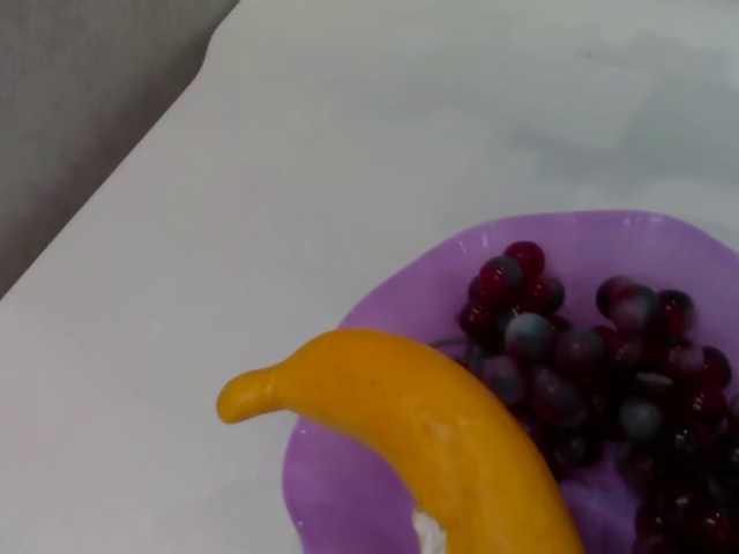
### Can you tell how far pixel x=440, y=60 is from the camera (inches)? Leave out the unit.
17.0

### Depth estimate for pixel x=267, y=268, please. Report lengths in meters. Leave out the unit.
0.401

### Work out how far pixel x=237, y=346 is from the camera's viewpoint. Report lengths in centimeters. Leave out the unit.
38.0

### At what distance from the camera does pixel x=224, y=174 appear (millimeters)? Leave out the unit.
460

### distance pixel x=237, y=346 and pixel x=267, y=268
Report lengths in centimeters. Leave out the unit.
5.0

